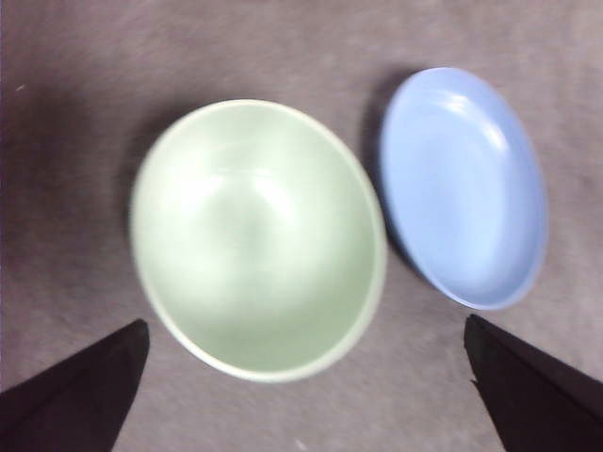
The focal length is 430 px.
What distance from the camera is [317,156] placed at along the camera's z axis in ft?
0.839

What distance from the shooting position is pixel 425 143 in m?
0.359

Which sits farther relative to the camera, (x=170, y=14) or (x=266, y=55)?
(x=266, y=55)

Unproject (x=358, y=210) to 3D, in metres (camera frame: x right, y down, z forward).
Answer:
(0.031, -0.010, 0.262)

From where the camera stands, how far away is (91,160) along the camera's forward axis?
22.3 centimetres

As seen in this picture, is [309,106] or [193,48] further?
[309,106]

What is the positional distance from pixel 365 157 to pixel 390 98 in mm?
64

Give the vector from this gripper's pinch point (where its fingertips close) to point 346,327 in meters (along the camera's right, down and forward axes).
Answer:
(0.019, 0.025, 0.108)

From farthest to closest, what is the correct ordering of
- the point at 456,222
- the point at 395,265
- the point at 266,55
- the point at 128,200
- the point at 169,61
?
1. the point at 456,222
2. the point at 395,265
3. the point at 266,55
4. the point at 169,61
5. the point at 128,200

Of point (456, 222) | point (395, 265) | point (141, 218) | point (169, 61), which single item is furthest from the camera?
point (456, 222)

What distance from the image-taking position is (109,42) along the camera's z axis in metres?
0.239

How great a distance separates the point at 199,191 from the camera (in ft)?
0.819

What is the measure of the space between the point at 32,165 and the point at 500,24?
0.473 meters

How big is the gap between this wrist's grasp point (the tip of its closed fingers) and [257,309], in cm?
12.6

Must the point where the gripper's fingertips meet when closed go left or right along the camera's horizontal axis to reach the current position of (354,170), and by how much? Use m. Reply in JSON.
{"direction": "right", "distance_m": 0.026}

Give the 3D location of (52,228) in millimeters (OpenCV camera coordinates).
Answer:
(-124, 1, 208)

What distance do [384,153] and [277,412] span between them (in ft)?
0.626

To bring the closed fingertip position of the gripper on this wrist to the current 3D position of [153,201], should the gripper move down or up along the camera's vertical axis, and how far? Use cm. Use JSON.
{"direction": "up", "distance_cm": 4.2}

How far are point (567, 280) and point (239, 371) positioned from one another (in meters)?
0.402

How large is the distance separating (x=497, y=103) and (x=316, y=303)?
0.273 meters

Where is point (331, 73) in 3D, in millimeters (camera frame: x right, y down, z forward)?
(17, -115, 323)

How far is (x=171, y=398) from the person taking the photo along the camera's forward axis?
0.735 feet

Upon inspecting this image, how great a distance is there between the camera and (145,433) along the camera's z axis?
214 mm

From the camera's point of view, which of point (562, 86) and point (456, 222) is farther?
point (562, 86)

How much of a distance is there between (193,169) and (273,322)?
96 mm

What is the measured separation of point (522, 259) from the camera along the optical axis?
1.266 feet

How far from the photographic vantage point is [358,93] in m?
0.334
